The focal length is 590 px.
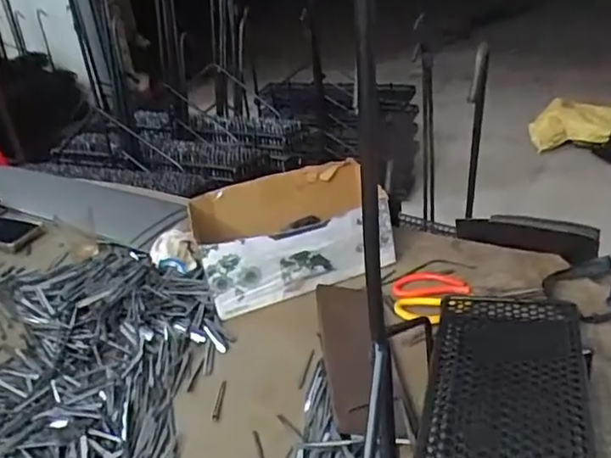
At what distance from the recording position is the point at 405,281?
83.0 centimetres

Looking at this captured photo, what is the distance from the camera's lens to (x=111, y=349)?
2.638 ft

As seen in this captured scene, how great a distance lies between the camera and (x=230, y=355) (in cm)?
78.5

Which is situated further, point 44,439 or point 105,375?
point 105,375

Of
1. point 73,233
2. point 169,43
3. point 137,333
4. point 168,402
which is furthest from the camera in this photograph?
point 169,43

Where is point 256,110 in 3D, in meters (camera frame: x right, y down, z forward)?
(-0.184, -0.447, 2.228)

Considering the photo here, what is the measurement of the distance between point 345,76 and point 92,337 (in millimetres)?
2029

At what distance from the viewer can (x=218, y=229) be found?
3.325 feet

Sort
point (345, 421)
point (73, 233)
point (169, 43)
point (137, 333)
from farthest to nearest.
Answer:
point (169, 43) → point (73, 233) → point (137, 333) → point (345, 421)

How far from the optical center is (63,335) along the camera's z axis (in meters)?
0.849

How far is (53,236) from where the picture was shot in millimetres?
1110

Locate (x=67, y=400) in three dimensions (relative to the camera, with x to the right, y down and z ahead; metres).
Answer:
(-0.289, 0.209, 0.717)

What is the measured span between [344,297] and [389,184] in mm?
1623

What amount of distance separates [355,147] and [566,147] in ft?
2.736

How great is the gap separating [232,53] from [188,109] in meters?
0.311

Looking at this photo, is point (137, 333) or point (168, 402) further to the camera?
point (137, 333)

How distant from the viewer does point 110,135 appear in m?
1.766

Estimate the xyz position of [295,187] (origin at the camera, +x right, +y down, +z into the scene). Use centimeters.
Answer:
(-1.6, -6.9, 98.8)

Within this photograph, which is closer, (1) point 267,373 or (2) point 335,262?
(1) point 267,373

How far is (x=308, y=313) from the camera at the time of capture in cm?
83.8

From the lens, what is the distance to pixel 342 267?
2.828ft

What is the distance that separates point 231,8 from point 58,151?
0.776m

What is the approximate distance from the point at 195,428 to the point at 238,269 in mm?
234
